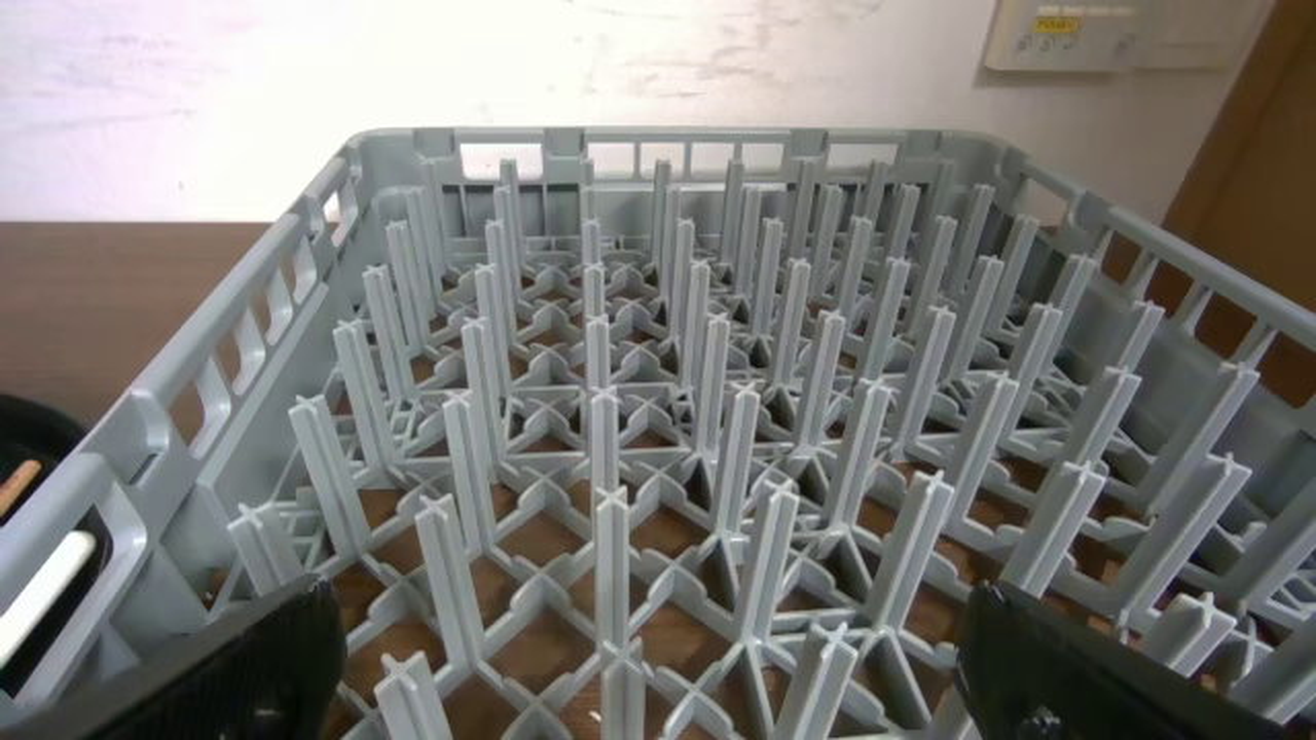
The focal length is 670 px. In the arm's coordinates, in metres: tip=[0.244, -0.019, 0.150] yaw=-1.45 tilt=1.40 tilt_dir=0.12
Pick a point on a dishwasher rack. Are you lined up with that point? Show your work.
Dishwasher rack: pixel (679, 391)
Going straight down, the gripper lands: below the picture
Error right in the picture: about 0.018 m
Error up in the picture: about 0.244 m
Picture right, in the arm's axes = (cos(yaw), sin(yaw)) = (cos(-1.45), sin(-1.45)) = (0.121, -0.993)
Picture up, in the arm's axes = (-sin(yaw), cos(yaw)) = (0.993, 0.121)
Move = error right * picture right + error up * picture up = 0.018 * (0.121, -0.993) + 0.244 * (0.993, 0.121) = (0.244, 0.012) m
Goal = tip + move = (0.244, -0.019) + (0.244, 0.012) = (0.488, -0.007) m
Distance to move = sqrt(0.244^2 + 0.012^2) = 0.244 m
Lined up (within 0.02 m)? 0.244 >= 0.02, so no
